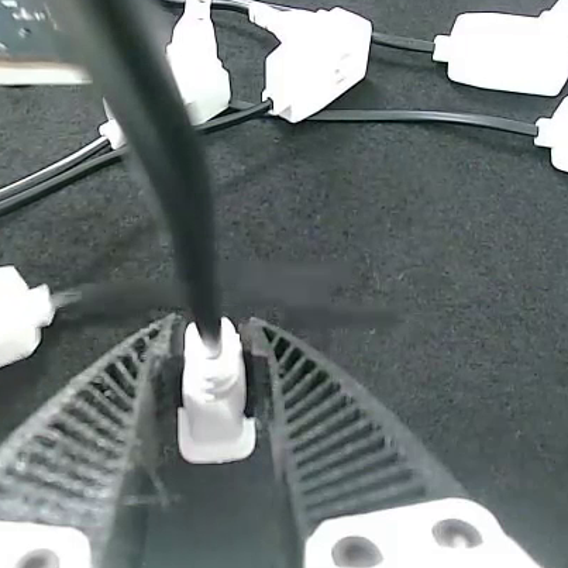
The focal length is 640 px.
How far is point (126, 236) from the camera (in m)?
0.248
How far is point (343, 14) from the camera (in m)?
0.268
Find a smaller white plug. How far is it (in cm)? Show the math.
Location: (212, 400)
Opposite edges: (182, 390), (245, 390)
Apparent size = 245 − 182 = 63 px
Real size ≈ 1.2 cm
Distance = focal length × real size / apparent size = 640 × 1.2 / 63 = 12.2 cm
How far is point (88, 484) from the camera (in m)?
0.086
